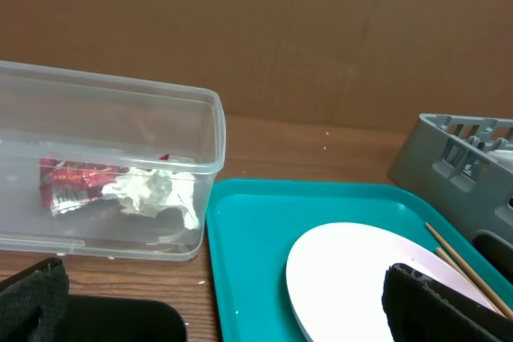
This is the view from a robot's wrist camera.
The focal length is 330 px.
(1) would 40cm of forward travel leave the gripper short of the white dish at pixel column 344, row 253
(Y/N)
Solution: N
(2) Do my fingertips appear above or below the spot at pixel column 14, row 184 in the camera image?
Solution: In the camera image, the fingertips are below the spot at pixel column 14, row 184.
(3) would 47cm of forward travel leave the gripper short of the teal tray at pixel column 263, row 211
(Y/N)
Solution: N
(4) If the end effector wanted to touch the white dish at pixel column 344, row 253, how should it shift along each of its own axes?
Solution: The gripper should go 11.9cm right, 16.1cm down and 18.8cm forward.
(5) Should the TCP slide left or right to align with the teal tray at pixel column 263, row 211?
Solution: Right.
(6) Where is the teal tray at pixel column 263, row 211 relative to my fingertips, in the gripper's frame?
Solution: Using the gripper's own axes, the move from the fingertips to the teal tray at pixel column 263, row 211 is 4.2cm right, 15.3cm down and 25.2cm forward.
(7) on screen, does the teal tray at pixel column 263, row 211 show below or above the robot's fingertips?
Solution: The teal tray at pixel column 263, row 211 appears above the robot's fingertips in the picture.
